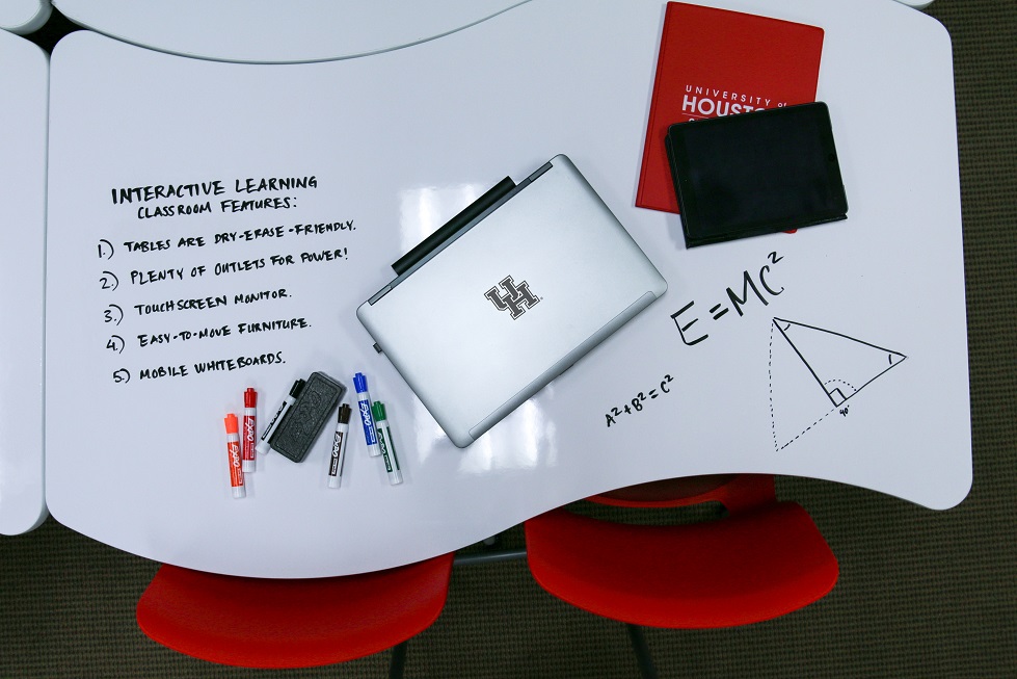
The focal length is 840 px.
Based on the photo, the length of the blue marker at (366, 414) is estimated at 0.12 m.
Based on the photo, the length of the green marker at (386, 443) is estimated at 0.12 m.
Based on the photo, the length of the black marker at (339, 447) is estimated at 0.12 m.
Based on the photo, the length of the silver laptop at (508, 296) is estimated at 0.36 m.
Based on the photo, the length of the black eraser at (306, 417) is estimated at 0.13 m.
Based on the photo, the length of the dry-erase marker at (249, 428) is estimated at 0.12 m.
